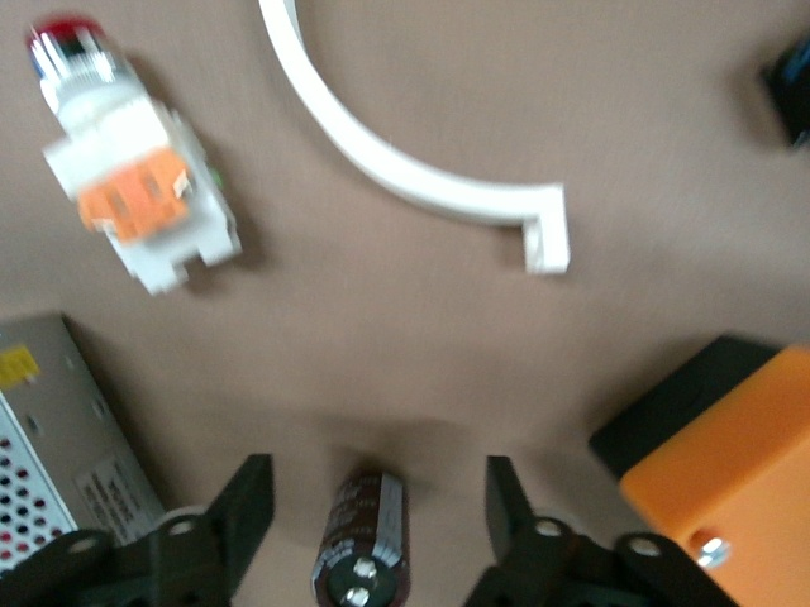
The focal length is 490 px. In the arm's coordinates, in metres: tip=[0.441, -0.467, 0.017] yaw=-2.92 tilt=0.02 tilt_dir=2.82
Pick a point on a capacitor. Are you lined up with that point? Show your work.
Capacitor: pixel (361, 569)
Where the gripper would land: (378, 494)
Error right in the picture ≈ -0.004 m
Error up in the picture ≈ -0.009 m
Picture right, in the arm's axes = (cos(yaw), sin(yaw)) = (cos(-2.92), sin(-2.92)) = (-0.976, -0.220)
Picture up, in the arm's axes = (-sin(yaw), cos(yaw)) = (0.220, -0.976)
Move = error right · picture right + error up · picture up = -0.004 · (-0.976, -0.220) + (-0.009) · (0.220, -0.976) = (0.002, 0.010) m
New position = tip + move = (0.441, -0.467) + (0.002, 0.010) = (0.443, -0.457) m
Distance to move = √(0.002² + 0.010²) = 0.010 m
Lined up (within 0.02 m)? 0.010 < 0.02, so yes
